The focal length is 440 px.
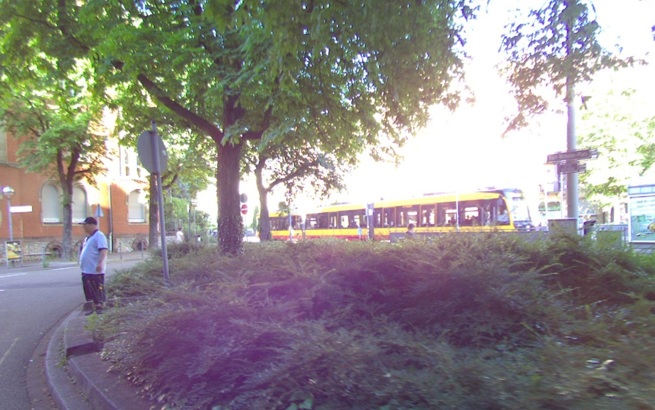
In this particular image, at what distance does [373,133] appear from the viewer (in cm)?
1303

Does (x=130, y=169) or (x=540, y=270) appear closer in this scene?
(x=540, y=270)

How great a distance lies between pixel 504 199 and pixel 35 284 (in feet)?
76.2

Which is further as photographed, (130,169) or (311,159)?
(130,169)

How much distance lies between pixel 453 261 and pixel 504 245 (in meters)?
1.44

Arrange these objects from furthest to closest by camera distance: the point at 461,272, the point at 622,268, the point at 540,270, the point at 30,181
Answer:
the point at 30,181 → the point at 622,268 → the point at 540,270 → the point at 461,272

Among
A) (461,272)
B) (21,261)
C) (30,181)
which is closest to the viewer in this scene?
(461,272)

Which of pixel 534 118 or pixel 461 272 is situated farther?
pixel 534 118

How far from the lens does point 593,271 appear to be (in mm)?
5427

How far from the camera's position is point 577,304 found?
191 inches

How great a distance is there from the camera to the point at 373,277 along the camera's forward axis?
17.6 ft

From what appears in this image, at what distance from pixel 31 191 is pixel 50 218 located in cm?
211

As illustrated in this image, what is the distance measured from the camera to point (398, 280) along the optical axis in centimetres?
519

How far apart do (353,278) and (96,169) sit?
80.7ft

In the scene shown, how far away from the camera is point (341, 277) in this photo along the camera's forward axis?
4.45 metres

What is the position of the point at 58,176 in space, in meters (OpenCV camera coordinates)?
(-14.31, -1.47, 24.09)

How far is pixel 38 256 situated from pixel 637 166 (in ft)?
139

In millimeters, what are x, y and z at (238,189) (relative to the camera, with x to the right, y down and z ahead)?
(-2561, -448, 12966)

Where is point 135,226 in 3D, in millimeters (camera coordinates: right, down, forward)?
(-14154, 1573, 33029)

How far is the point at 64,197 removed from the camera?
2403 cm

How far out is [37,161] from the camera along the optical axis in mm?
22522

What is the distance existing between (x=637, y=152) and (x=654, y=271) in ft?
121

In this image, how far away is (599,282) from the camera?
205 inches
